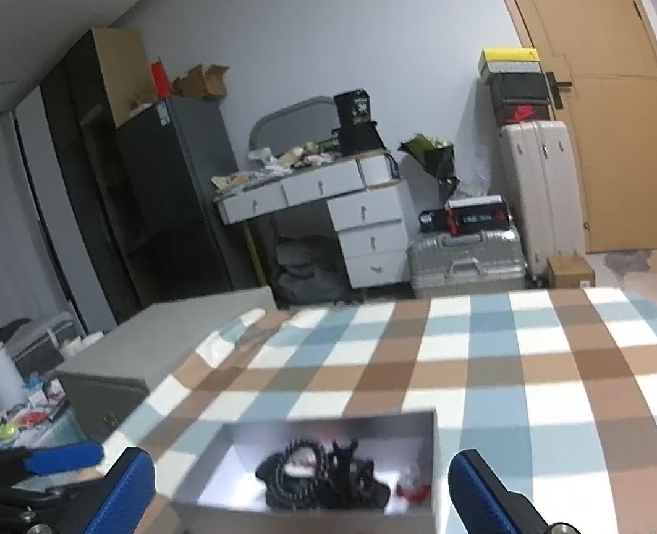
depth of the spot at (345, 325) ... 0.61 meters
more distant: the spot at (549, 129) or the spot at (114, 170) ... the spot at (114, 170)
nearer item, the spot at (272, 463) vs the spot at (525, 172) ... the spot at (272, 463)
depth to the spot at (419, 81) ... 1.92 meters
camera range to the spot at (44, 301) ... 2.71 meters
